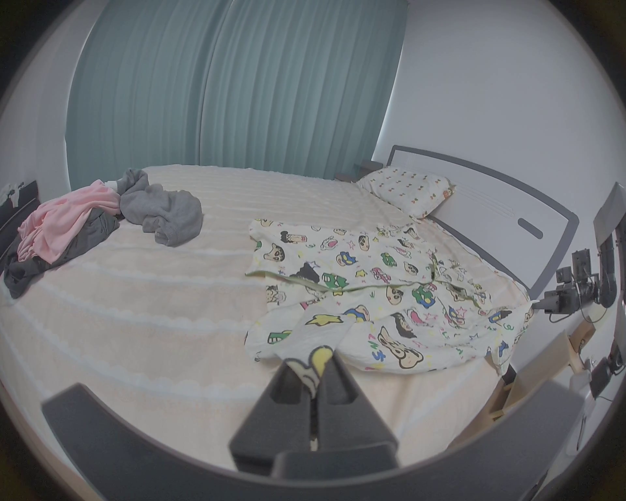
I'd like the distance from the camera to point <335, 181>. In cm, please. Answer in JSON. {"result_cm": 130.8}
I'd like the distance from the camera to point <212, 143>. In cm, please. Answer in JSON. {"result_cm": 113.1}
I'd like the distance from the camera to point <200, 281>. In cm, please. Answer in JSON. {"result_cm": 22.6}
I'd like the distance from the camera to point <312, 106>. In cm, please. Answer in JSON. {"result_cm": 120.3}
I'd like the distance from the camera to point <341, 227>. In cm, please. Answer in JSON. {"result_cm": 50.3}
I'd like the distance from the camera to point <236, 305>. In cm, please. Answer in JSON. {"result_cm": 20.9}
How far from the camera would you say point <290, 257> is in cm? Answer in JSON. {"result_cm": 28.7}
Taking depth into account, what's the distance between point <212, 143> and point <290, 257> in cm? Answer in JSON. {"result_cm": 146.4}
